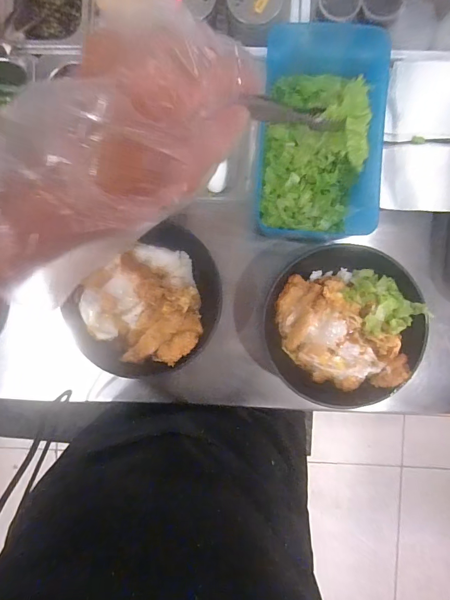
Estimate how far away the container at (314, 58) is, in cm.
41.7
